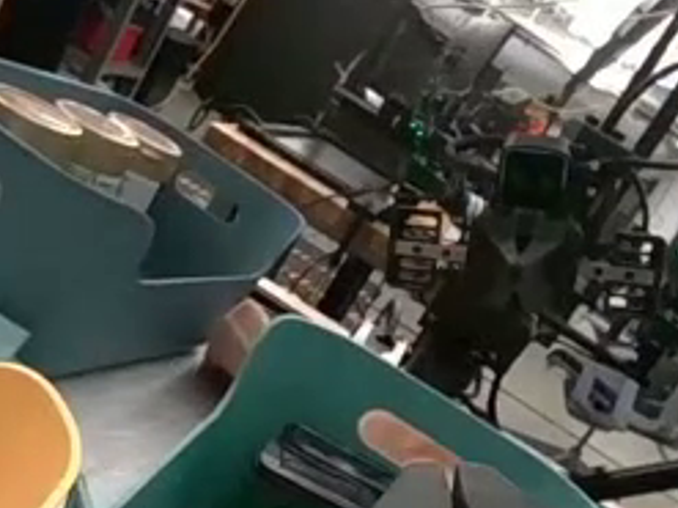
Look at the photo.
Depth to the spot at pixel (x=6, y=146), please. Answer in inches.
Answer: 17.4 in from the camera.
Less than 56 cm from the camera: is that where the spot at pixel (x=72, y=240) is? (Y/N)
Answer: Y.
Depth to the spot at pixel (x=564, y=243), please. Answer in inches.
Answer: Depth: 22.3 in.
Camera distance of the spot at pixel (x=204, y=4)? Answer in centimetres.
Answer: About 548.0 cm.
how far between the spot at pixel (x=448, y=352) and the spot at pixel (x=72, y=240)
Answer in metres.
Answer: About 0.383 m apart.
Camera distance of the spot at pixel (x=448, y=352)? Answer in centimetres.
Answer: Somewhere near 74.4 cm.
